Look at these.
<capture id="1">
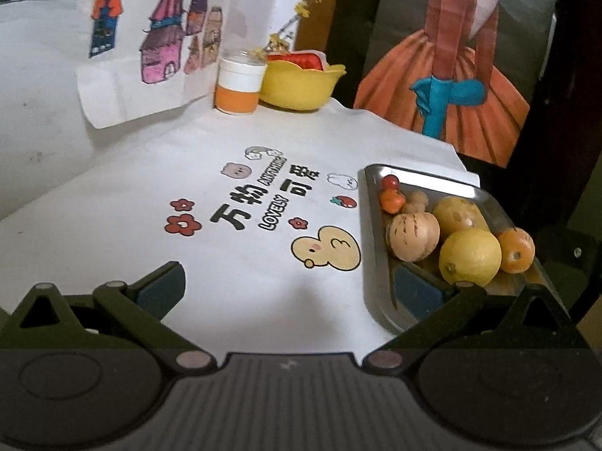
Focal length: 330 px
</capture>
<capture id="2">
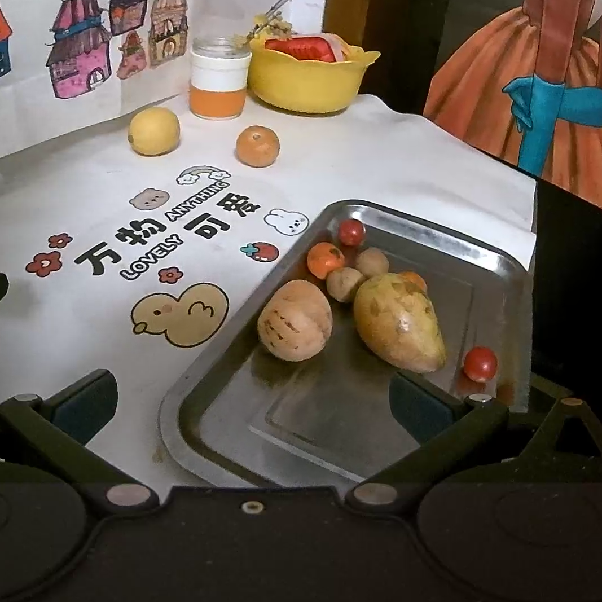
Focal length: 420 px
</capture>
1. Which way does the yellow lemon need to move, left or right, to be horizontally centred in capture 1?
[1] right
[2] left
[2] left
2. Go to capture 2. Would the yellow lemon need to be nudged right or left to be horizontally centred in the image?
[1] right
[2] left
[1] right
